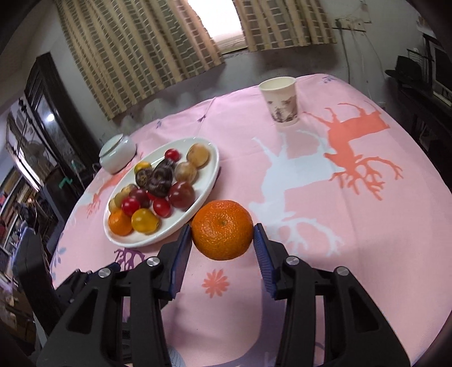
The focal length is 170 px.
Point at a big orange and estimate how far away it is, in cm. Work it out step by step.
Position in the image: (222, 226)
Edge pixels: (222, 200), (222, 260)
Span in the image = 260 - 200 = 60 px
Physical span: about 4.3 cm
Depth = focal length * physical span / span in the image = 170 * 4.3 / 60 = 12.2 cm
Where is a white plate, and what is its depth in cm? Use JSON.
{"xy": [204, 176], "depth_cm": 28.9}
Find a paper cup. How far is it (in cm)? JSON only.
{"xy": [278, 91], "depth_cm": 25.1}
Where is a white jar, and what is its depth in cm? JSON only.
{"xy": [118, 150], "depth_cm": 45.8}
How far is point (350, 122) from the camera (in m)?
0.231
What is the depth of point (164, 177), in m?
0.294
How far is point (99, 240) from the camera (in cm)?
29.1
